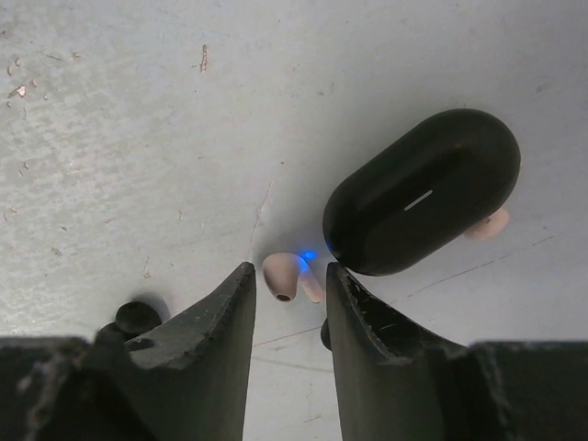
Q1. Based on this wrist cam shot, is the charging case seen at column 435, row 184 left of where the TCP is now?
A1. No.

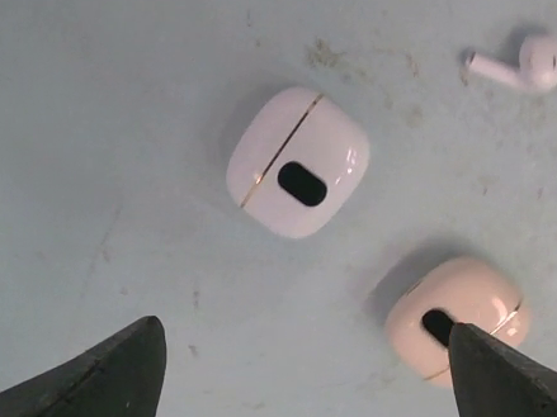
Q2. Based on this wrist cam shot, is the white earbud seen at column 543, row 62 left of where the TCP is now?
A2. No.

